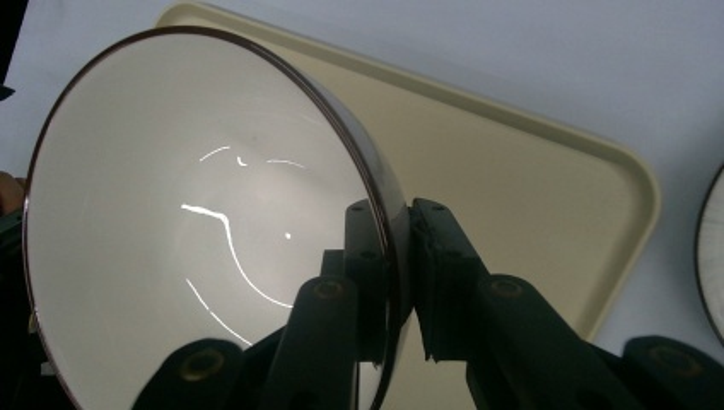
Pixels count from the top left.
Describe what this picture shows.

A dark robotic gripper holds a shiny white bowl with a brown rim over a beige tray on a pale surface, with part of another round, dark-rimmed object at the right edge.

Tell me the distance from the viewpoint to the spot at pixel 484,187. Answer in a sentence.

Seen from the camera, the spot at pixel 484,187 lies at a depth of 232 millimetres.

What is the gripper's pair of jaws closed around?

The bowl's rim

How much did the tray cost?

The photo doesn't show what the tray cost, so I can't tell.

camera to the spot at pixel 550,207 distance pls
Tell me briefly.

The depth of the spot at pixel 550,207 is 220 millimetres.

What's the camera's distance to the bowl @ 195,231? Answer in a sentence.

The range from the camera to the bowl @ 195,231 is 138 millimetres.

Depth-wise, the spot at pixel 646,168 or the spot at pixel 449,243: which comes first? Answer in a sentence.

Comparing how far the spot at pixel 646,168 and the spot at pixel 449,243 are from the camera, the nearer is the spot at pixel 449,243.

